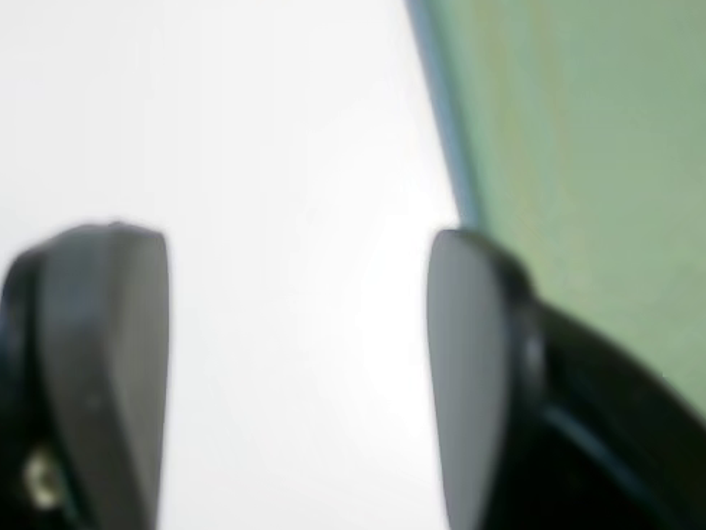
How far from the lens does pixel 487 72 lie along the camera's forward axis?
0.770 ft

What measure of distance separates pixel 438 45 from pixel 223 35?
0.198 feet

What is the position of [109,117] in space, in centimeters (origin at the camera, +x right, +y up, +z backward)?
(-6.4, 3.8, -20.9)

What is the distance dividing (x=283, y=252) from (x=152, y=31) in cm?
6.9

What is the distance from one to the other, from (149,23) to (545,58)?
11.3cm

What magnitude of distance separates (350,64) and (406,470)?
11.2 centimetres

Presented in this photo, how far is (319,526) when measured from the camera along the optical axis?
0.202m

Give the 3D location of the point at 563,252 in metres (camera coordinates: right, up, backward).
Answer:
(0.060, 0.003, -0.234)

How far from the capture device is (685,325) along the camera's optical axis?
9.47 inches

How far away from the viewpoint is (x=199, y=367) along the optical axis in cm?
20.2

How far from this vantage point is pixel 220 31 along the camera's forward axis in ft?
0.720

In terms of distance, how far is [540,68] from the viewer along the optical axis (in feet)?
0.788

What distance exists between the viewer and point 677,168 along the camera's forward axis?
248 millimetres

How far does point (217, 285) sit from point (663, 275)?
0.132 m

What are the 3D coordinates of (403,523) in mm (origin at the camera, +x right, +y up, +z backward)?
(13, -69, -208)

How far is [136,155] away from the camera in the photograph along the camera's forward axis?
208 mm

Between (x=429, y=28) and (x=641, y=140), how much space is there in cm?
7.2

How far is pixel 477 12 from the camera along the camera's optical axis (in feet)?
0.776
